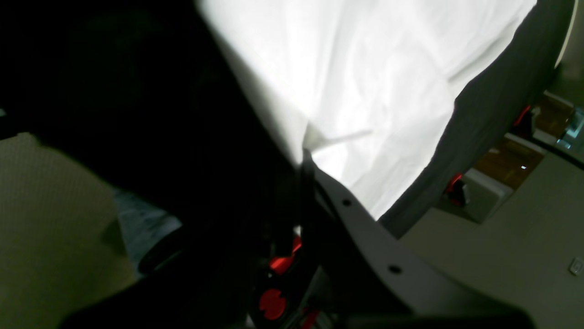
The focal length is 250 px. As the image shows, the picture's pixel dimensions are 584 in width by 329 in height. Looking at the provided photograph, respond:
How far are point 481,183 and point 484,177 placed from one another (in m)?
0.045

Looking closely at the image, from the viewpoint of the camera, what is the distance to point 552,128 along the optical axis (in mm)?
1472

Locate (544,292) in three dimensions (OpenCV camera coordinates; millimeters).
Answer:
(1324, 667, 1286)

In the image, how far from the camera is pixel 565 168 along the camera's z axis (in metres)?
1.595

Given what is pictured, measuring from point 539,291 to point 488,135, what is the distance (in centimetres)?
140.2

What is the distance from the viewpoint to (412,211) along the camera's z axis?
43.6 cm

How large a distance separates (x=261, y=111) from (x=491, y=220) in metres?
1.909

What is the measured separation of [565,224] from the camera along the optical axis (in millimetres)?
1450

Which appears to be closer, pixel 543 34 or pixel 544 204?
pixel 543 34

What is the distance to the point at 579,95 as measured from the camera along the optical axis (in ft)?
2.050

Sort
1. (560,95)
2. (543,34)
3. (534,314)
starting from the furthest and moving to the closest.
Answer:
(534,314)
(560,95)
(543,34)

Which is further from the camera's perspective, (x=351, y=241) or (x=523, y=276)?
(x=523, y=276)

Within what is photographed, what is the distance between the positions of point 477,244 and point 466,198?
1.228 m

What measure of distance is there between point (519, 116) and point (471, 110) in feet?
1.311

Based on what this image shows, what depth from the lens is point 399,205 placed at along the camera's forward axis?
0.363 meters

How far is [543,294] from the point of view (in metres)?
1.278

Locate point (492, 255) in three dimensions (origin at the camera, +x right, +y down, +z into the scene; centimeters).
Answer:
(113.7, 51.4, 141.4)

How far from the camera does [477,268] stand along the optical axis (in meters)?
1.394

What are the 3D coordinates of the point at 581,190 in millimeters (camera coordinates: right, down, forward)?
(1812, 159, 1534)

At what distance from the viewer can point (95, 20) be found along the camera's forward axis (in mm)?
76

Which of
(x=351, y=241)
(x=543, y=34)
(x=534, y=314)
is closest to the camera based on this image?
(x=351, y=241)

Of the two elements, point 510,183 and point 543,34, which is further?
point 510,183
